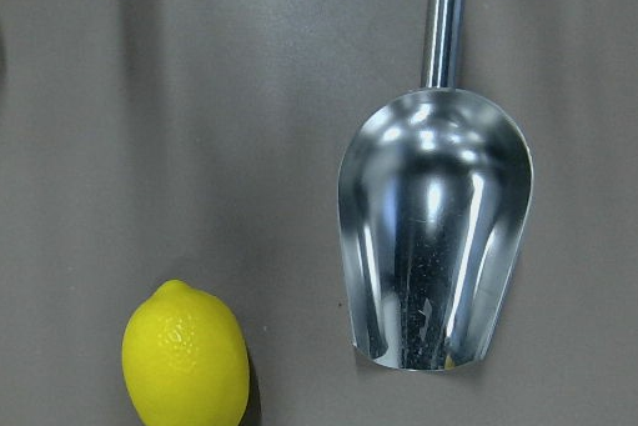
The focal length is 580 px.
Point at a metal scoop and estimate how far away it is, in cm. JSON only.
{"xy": [435, 195], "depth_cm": 29.3}
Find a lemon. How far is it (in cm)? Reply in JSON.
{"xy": [185, 357], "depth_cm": 28.1}
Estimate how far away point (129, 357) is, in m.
0.292
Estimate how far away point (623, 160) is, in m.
0.321
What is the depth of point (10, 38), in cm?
36.4
